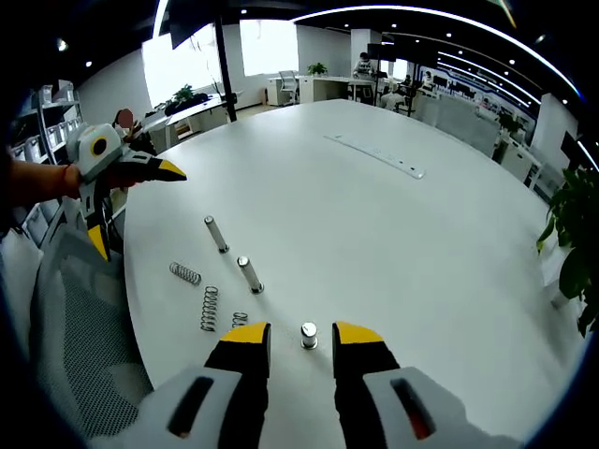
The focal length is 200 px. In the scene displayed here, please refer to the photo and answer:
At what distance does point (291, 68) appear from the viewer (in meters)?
3.943

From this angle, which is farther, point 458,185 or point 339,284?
point 458,185

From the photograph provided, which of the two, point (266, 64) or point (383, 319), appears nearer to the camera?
point (383, 319)

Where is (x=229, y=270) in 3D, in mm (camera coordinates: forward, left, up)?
(235, 93, -50)

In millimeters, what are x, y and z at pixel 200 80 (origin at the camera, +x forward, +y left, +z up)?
(2857, 2190, 3228)

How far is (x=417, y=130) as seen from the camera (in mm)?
625

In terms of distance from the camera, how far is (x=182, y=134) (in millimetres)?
3293

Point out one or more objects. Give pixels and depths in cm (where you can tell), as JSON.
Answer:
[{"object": "glaring window", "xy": [267, 45]}, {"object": "end pin", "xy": [309, 333], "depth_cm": 12.9}]

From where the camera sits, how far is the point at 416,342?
16.1 centimetres

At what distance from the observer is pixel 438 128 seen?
706 mm

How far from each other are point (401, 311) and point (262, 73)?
17.959 ft

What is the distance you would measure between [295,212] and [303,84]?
405.5 cm

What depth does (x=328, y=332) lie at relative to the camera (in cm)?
18.1

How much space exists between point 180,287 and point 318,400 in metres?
0.212

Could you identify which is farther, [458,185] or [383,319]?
[458,185]

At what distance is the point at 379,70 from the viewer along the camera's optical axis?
2560 mm

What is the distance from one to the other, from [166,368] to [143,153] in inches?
11.51

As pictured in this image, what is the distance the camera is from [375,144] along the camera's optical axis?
484 mm
